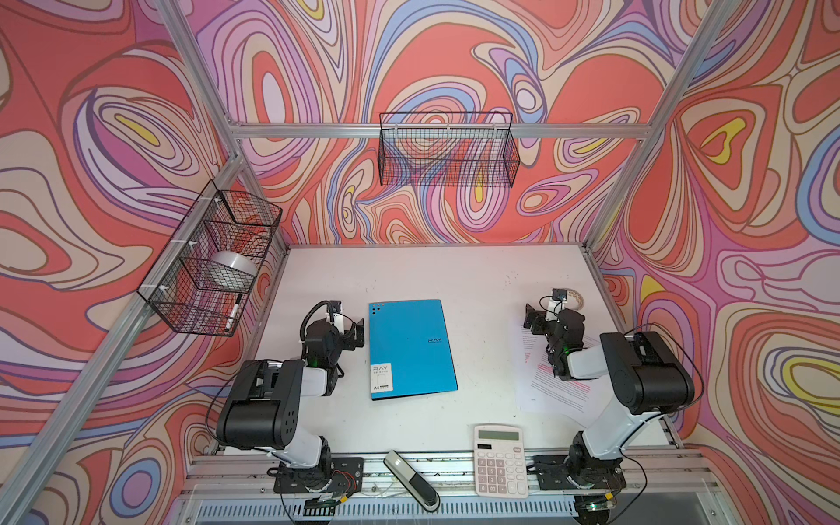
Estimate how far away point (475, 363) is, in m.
0.934
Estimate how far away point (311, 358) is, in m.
0.736
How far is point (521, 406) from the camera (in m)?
0.849
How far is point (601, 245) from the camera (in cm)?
122.4
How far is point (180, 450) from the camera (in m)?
0.729
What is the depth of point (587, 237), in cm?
126.2
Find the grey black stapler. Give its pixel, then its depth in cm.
(392, 460), 75.3 cm
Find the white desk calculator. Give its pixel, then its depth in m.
(499, 456), 0.754 m
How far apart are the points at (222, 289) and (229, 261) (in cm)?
6.7
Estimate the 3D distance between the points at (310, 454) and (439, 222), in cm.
85.6
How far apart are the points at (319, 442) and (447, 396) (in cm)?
35.6
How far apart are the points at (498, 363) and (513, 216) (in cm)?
55.6
